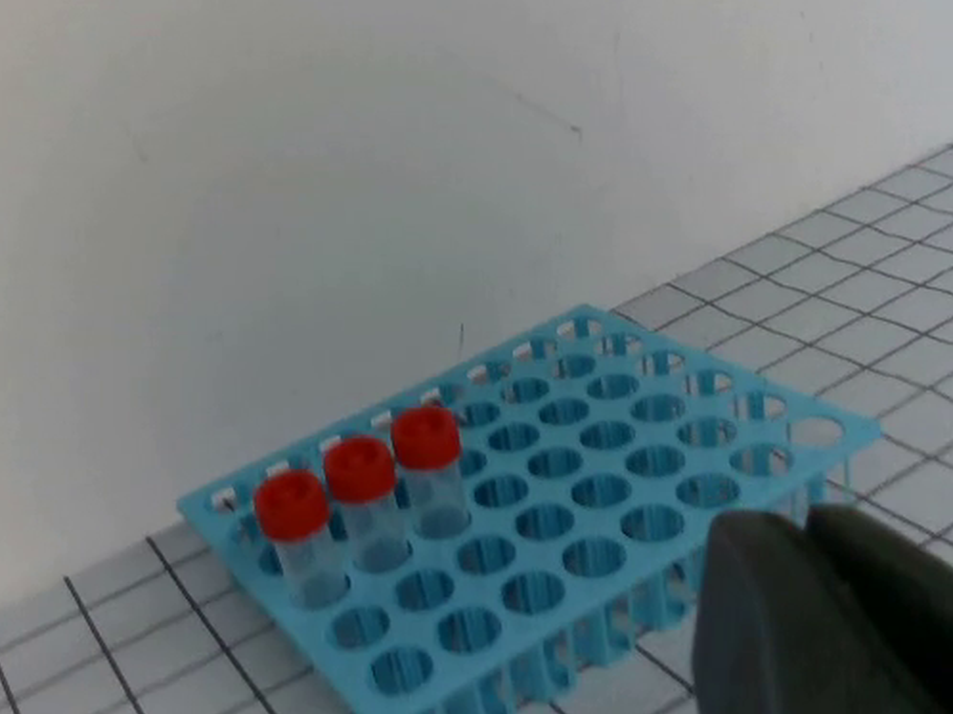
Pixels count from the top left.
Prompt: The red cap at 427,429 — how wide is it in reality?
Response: ~3.0 centimeters

